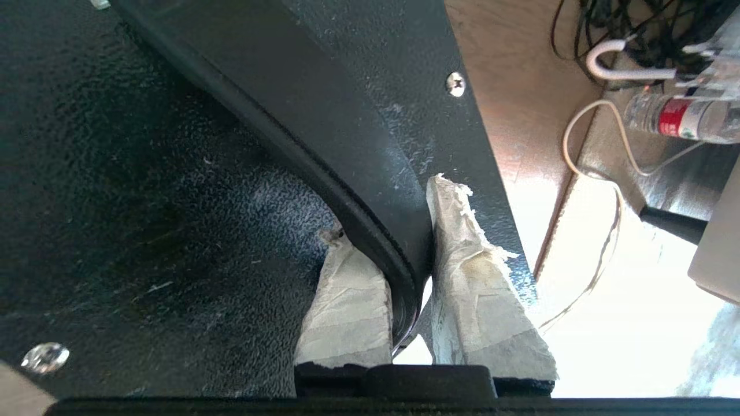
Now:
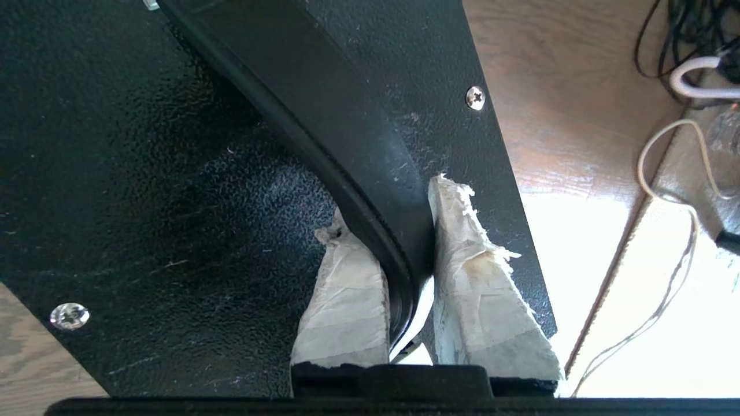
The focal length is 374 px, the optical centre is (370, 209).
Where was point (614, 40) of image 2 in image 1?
[530, 23]
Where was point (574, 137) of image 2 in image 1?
[500, 117]
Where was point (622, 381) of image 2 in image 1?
[563, 352]
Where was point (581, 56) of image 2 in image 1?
[500, 38]
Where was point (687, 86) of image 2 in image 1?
[601, 68]
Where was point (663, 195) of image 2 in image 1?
[588, 172]
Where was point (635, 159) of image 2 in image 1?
[559, 138]
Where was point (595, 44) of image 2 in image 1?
[512, 26]
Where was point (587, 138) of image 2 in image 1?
[512, 119]
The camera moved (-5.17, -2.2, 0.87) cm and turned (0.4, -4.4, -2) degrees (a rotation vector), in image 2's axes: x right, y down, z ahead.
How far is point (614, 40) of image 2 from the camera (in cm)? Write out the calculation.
Match in image 1: (530, 23)
Lens distortion: small
Without the rotation = (530, 23) rotated by (-0.4, 4.4, 2) degrees = (571, 26)
Disparity in x = 571 − 614 = -43 px
Pixels from centre = 571 − 370 = 201 px
Depth = (focal length × move right − pixels from centre × move ahead) / disparity = (374 × (-5.17) − 201 × 0.87) / (-43) = (-1933.58 − 174.87) / (-43) = -2108.45 / (-43) = 49.0 cm
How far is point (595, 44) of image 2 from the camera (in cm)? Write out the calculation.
Match in image 1: (512, 26)
Lens distortion: small
Without the rotation = (512, 26) rotated by (-0.4, 4.4, 2) degrees = (552, 29)
Disparity in x = 552 − 595 = -43 px
Pixels from centre = 552 − 370 = 182 px
Depth = (focal length × move right − pixels from centre × move ahead) / disparity = (374 × (-5.17) − 182 × 0.87) / (-43) = (-1933.58 − 158.34) / (-43) = -2091.92 / (-43) = 48.6 cm
